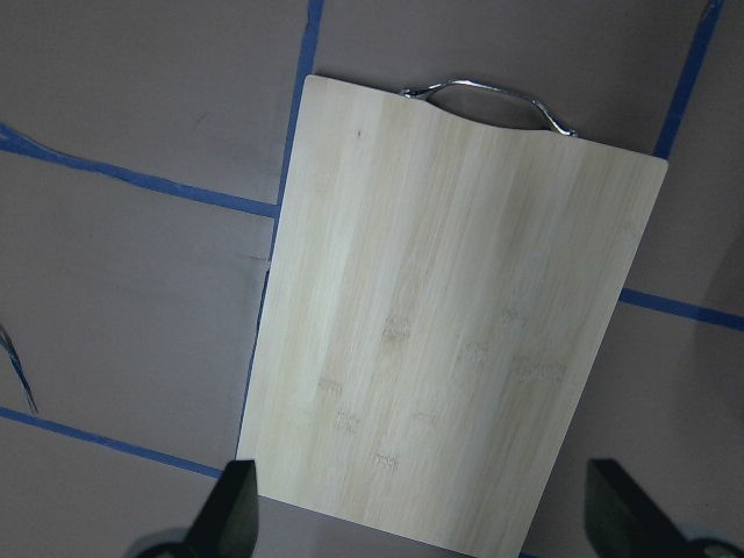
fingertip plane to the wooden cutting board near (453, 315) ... 0.229m
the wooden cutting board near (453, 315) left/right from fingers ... 0.042m to the right
